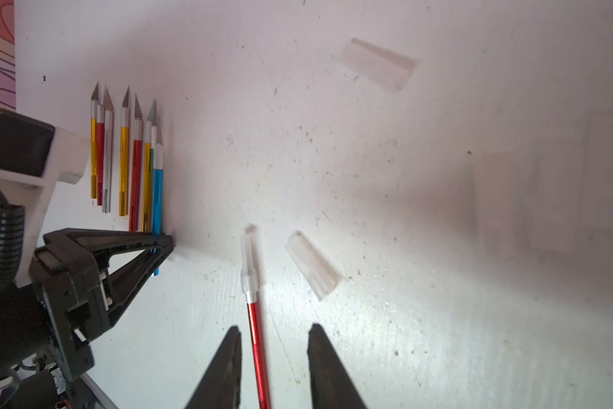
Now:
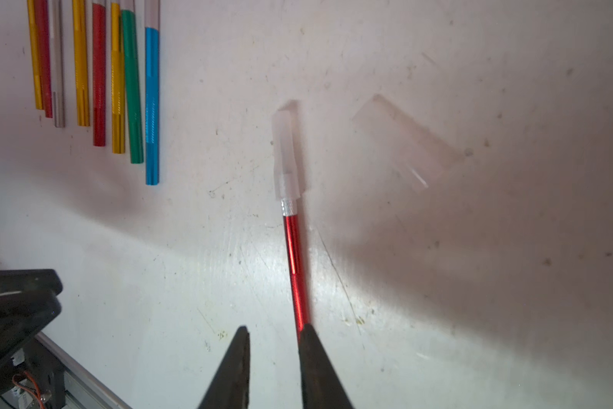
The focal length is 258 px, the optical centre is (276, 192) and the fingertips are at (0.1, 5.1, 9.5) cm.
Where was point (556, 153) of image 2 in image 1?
[394, 285]
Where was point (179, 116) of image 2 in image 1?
[185, 221]
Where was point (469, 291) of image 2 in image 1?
[358, 367]
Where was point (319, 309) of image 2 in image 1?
[272, 370]
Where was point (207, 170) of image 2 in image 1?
[203, 260]
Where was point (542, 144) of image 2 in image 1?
[386, 278]
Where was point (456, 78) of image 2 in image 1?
[340, 230]
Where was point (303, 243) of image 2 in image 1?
[261, 322]
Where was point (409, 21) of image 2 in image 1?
[315, 191]
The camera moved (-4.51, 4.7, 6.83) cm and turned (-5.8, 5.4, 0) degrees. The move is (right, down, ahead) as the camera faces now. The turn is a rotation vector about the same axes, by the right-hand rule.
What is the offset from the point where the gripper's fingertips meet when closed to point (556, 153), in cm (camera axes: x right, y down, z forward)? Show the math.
Same point in image 1: (394, 285)
Lens distortion: small
Corrected for the turn = (394, 285) rotated by (5.8, -5.4, 0) degrees = (363, 254)
Disparity in x = 363 - 556 = -193 px
Pixels from centre = 363 - 276 = 87 px
Depth = (focal length * move right - pixels from centre * move ahead) / disparity = (258 * (-4.51) - 87 * 6.83) / (-193) = (-1163.58 - 594.21) / (-193) = -1757.79 / (-193) = 9.1 cm
Right of the camera = (x - centre x) * depth / focal length = (556 - 276) * 9.1 / 258 = 9.9 cm
Down from the camera = (y - centre y) * depth / focal length = (153 - 192) * 9.1 / 258 = -1.4 cm
Offset = (right, down, depth) - fingertips = (9.9, -1.4, 9.1) - (0.1, 5.1, 9.5) = (9.8, -6.5, -0.4) cm
Between the fingers? no
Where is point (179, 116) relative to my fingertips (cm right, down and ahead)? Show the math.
Same point in image 1: (185, 221)
Lens distortion: small, but non-square pixels can throw off triangulation
Depth ≈ 16.9 cm
Right of the camera ≈ -6.4 cm
Down from the camera ≈ -4.6 cm
Offset = (right, down, depth) - fingertips = (-6.4, -4.6, 16.9) - (0.1, 5.1, 9.5) = (-6.5, -9.7, 7.4) cm
Between the fingers? no
